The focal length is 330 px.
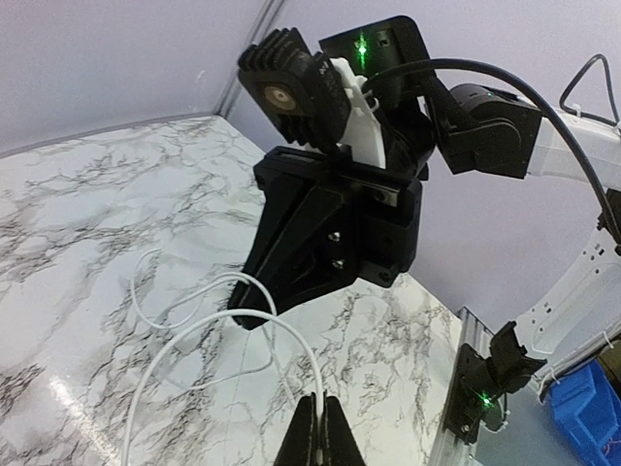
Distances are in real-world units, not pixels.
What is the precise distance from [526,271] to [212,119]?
2.418 feet

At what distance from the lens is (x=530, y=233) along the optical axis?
0.540 meters

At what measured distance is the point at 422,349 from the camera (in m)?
0.488

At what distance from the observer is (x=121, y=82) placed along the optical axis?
0.450 meters

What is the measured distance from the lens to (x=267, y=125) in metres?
0.710

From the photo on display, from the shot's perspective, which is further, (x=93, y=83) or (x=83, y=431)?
(x=93, y=83)

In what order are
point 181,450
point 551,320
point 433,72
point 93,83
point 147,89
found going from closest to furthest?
1. point 433,72
2. point 181,450
3. point 551,320
4. point 93,83
5. point 147,89

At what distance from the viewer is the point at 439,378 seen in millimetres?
458

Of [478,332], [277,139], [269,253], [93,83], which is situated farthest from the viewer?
[277,139]

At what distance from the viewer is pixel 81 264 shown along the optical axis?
0.300 metres

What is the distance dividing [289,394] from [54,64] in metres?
0.543

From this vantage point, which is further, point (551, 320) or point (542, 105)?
point (551, 320)

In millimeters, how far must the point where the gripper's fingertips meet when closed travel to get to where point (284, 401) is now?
260

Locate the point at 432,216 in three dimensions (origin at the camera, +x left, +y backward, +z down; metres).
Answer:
(-0.230, -0.623, -0.046)

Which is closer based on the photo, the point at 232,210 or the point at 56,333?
the point at 56,333

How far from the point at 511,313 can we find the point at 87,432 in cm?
74.0

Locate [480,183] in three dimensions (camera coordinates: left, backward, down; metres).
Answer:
(-0.307, -0.556, -0.105)

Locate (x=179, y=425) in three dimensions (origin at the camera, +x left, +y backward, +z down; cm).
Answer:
(12.5, -24.8, 17.0)

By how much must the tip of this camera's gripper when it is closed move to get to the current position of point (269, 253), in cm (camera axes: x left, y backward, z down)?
(2.4, -6.6, -4.6)

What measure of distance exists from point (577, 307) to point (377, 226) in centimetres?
33.4

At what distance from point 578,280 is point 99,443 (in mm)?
530

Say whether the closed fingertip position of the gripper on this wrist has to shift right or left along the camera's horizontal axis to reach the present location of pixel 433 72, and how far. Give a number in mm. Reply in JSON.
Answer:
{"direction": "right", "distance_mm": 78}

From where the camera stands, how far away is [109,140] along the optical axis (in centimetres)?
45.6

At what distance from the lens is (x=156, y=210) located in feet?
1.359

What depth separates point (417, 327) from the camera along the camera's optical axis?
0.522m

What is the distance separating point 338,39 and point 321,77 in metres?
0.094

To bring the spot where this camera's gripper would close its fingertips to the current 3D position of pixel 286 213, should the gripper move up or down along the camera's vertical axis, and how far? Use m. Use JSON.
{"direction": "up", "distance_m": 0.066}
